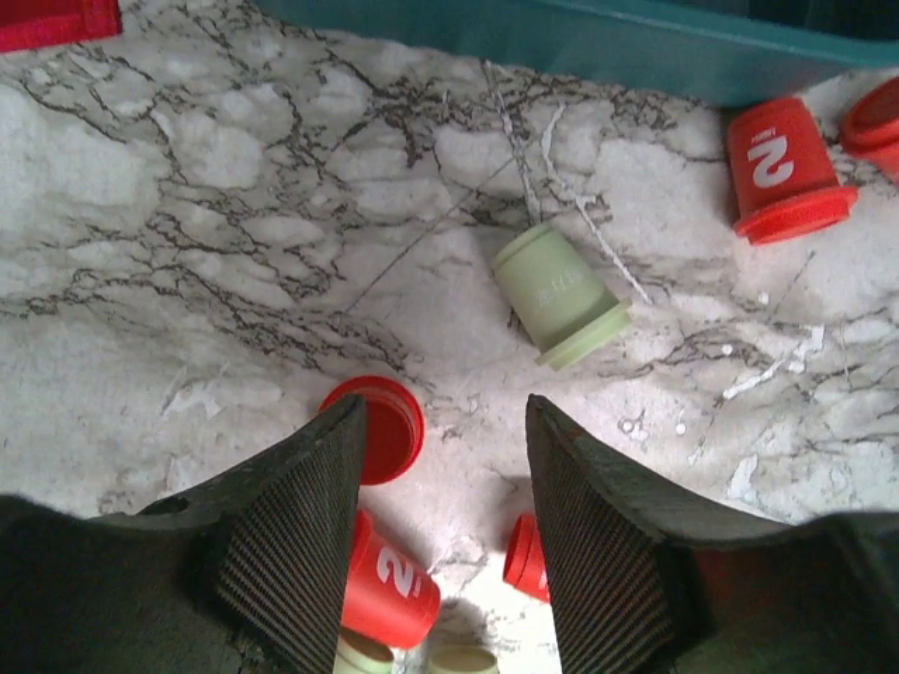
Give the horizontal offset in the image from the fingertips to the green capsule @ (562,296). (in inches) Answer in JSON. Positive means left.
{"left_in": -1.6}

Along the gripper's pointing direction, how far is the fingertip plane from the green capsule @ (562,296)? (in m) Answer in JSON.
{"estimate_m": 0.035}

